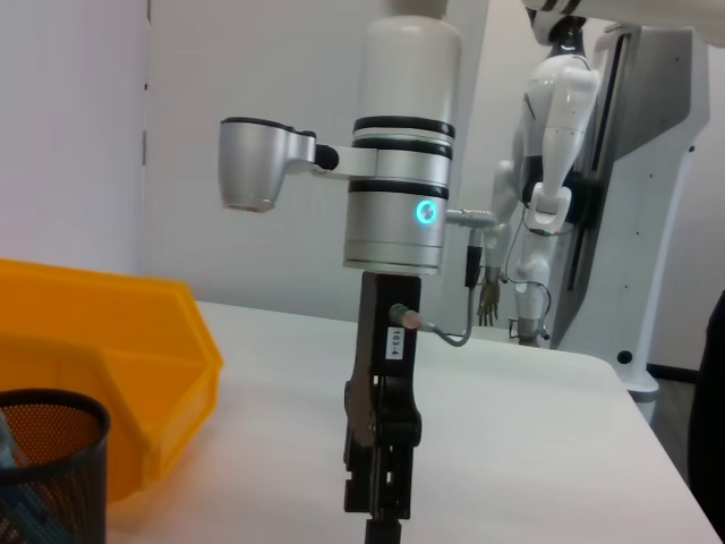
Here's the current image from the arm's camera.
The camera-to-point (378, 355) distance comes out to 32.7 centimeters.
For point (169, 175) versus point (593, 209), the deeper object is point (593, 209).
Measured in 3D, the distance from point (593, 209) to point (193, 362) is 176.4 centimeters.
